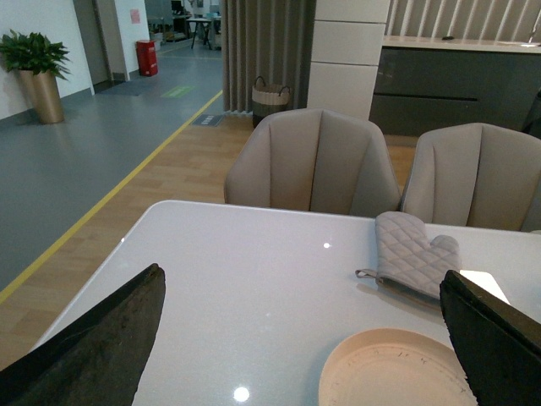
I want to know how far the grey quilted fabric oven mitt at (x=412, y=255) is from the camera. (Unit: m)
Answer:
0.618 m
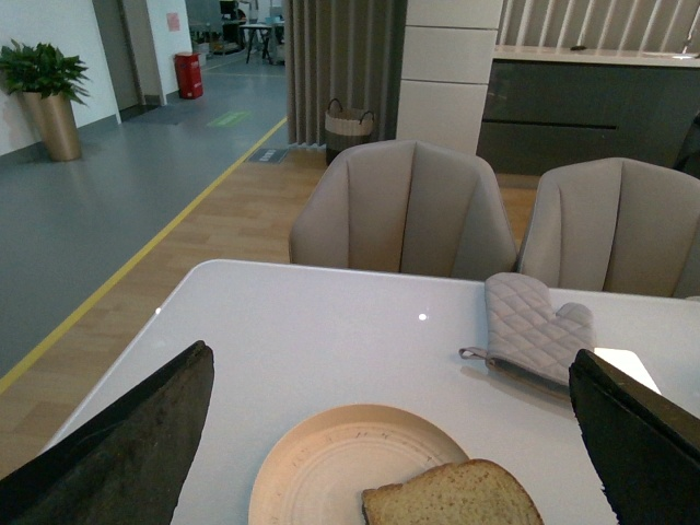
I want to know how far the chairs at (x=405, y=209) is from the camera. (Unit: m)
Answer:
0.894 m
